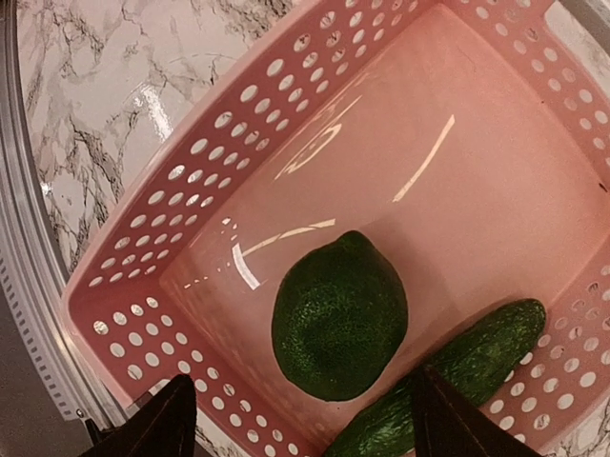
the pink basket at (192, 190) offset left or right of the jaws	52 mm left
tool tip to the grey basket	grey basket not found
